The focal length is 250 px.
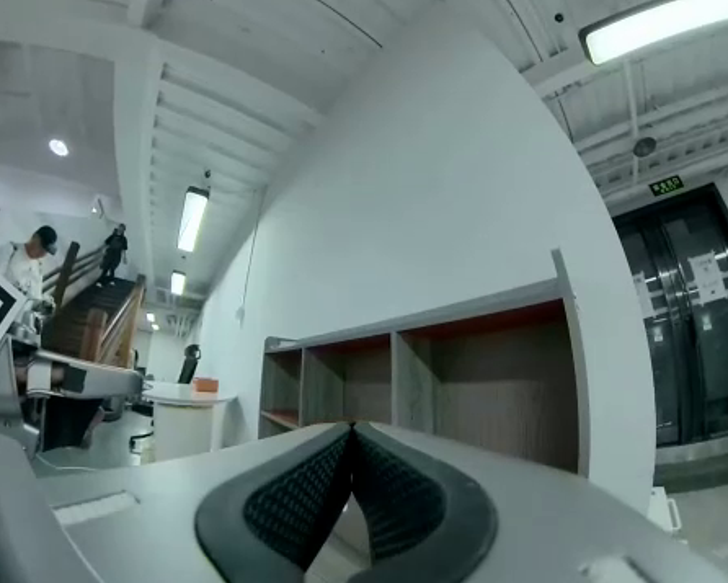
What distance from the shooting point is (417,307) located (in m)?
0.530

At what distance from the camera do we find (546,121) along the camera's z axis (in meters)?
0.376

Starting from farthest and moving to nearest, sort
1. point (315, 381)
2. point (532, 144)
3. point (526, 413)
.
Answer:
point (315, 381)
point (532, 144)
point (526, 413)

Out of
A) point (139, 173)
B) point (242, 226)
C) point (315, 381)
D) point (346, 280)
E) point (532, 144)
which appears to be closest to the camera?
point (532, 144)

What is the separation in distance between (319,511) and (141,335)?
563.4 cm

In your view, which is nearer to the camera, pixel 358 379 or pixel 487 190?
pixel 487 190

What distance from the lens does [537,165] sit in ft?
1.258

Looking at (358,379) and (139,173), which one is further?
(139,173)

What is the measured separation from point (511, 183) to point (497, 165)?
61mm

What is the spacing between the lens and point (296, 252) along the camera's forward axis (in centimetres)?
113.4

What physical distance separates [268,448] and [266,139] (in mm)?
2191

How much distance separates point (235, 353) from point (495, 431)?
1698mm

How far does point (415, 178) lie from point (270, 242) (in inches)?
45.62

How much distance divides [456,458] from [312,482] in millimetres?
52

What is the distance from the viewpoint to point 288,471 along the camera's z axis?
0.064 meters

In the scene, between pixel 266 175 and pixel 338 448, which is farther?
pixel 266 175

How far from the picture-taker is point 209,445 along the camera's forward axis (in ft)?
3.201

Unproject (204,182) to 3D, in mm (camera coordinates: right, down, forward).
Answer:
(-1541, -1088, 2037)

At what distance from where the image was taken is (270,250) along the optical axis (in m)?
1.458

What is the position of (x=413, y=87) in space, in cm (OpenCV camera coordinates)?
(18.6, -74.1, 74.6)

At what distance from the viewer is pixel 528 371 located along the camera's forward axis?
333 mm

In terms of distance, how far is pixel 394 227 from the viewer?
649 millimetres

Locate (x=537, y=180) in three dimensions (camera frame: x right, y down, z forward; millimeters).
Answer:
(317, -204, 380)
